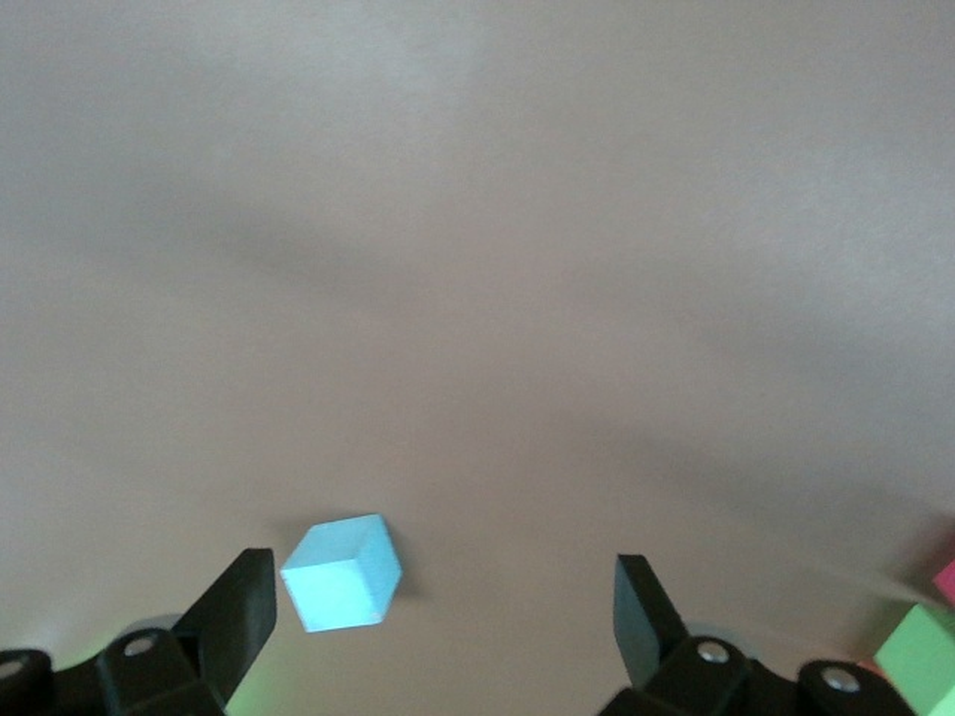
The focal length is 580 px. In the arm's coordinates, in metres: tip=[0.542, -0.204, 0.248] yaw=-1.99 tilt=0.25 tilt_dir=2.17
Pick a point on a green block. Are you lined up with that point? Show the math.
Green block: pixel (916, 657)
Where the gripper would land: (513, 346)
Offset right in the picture ≈ 0.291 m
Offset up in the picture ≈ -0.224 m
Picture right, in the arm's axes = (cos(yaw), sin(yaw)) = (cos(-1.99), sin(-1.99)) = (-0.407, -0.913)
Picture up, in the arm's axes = (-sin(yaw), cos(yaw)) = (0.913, -0.407)
Move = offset right × picture right + offset up × picture up = 0.291 × (-0.407, -0.913) + (-0.224) × (0.913, -0.407) = (-0.323, -0.175) m
Target = tip + move = (0.542, -0.204) + (-0.323, -0.175) = (0.219, -0.379) m
Distance to move = √((-0.323)² + (-0.175)²) = 0.367 m
Lined up (within 0.02 m)? 0.367 ≥ 0.02, so no
